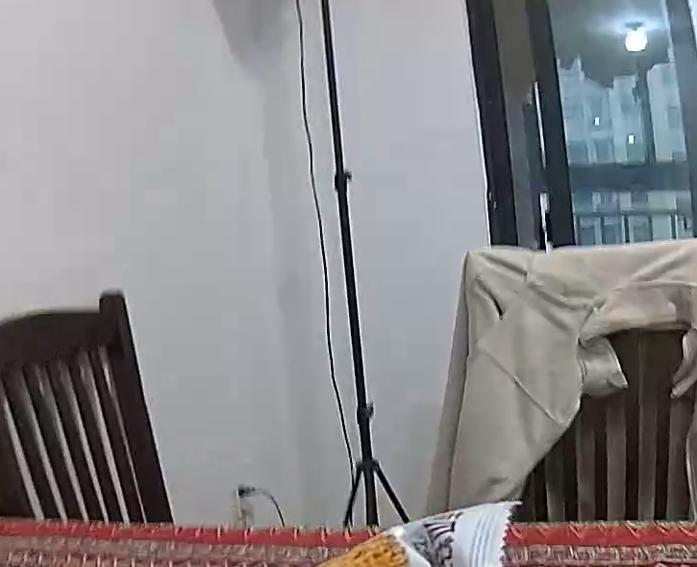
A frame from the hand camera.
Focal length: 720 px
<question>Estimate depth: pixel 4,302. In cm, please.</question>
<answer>96.0 centimetres</answer>
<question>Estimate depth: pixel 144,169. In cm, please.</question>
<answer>138.5 centimetres</answer>
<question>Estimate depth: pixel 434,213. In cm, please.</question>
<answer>184.3 centimetres</answer>
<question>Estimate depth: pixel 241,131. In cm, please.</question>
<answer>184.3 centimetres</answer>
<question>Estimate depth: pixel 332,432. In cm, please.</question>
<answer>192.5 centimetres</answer>
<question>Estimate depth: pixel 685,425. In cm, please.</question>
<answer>99.4 centimetres</answer>
